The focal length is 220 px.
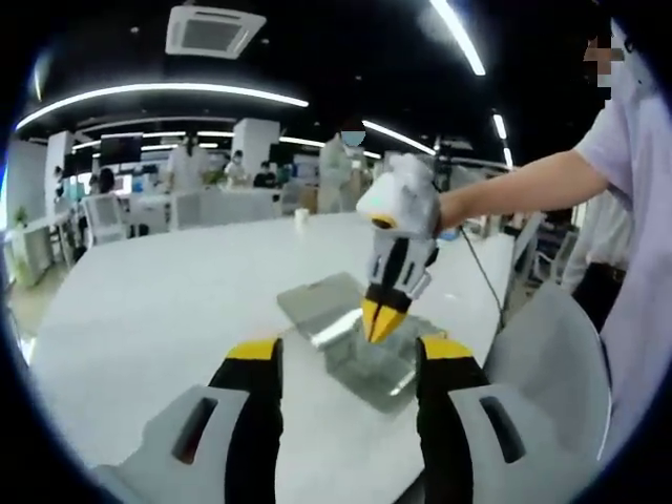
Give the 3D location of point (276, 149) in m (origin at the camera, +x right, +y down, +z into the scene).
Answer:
(-1.227, -1.724, 3.677)

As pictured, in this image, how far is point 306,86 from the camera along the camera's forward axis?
3492 millimetres

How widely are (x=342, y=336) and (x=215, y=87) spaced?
394.3 cm

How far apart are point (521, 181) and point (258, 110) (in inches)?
232.68

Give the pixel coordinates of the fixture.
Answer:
(368, 368)

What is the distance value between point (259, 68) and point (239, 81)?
1.901ft

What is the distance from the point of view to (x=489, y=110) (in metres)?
3.069

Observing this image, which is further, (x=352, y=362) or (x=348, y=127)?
(x=348, y=127)

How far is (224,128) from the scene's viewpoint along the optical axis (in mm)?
4809

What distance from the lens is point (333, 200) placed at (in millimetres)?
1759

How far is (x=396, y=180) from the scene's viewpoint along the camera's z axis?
0.204 metres

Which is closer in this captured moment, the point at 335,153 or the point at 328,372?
the point at 328,372

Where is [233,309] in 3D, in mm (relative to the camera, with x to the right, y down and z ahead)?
(-224, 131, 400)

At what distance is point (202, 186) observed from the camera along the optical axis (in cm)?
203.8

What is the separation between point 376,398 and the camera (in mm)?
237

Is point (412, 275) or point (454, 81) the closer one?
point (412, 275)

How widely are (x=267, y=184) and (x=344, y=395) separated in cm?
398.7

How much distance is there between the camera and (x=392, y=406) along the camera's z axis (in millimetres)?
224
